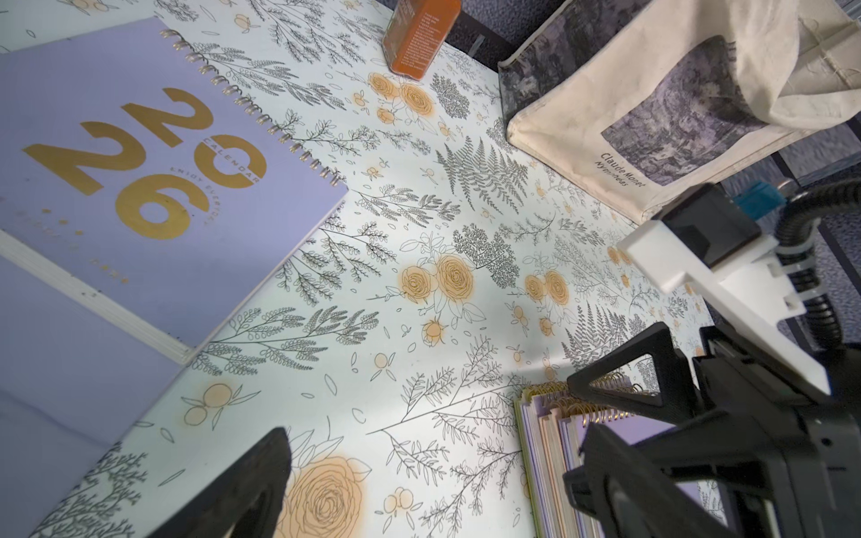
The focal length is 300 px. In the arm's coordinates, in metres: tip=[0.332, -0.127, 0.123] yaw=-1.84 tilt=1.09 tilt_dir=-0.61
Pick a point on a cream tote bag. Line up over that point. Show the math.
Cream tote bag: pixel (653, 117)
Where the gripper would land: (335, 444)
Offset right in the picture ≈ 0.298 m
Offset up in the picture ≈ 0.329 m
Picture right, in the arm's axes = (cos(yaw), sin(yaw)) = (cos(-1.84), sin(-1.84)) = (-0.266, -0.964)
Picture up, in the arm's axes = (-sin(yaw), cos(yaw)) = (0.964, -0.266)
Move = offset right × picture right + offset up × picture up = 0.298 × (-0.266, -0.964) + 0.329 × (0.964, -0.266) = (0.238, -0.375) m
Target = tip + move = (0.332, -0.127) + (0.238, -0.375) = (0.570, -0.502) m
Length of the move = √(0.238² + (-0.375)²) = 0.444 m
Lined up before the move (within 0.02 m)? 0.444 ≥ 0.02, so no
